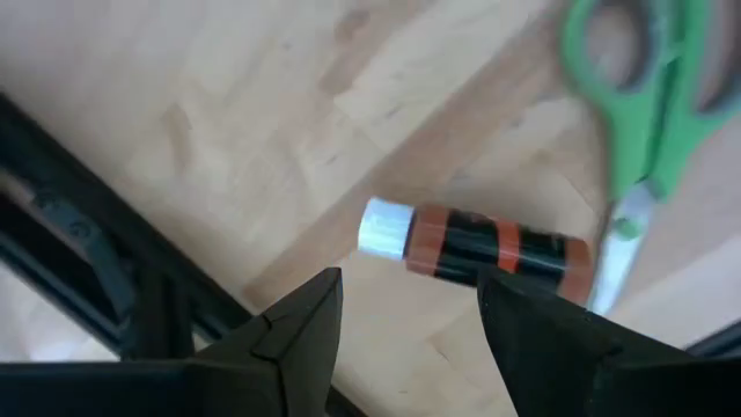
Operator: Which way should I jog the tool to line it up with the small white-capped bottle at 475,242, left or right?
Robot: Right.
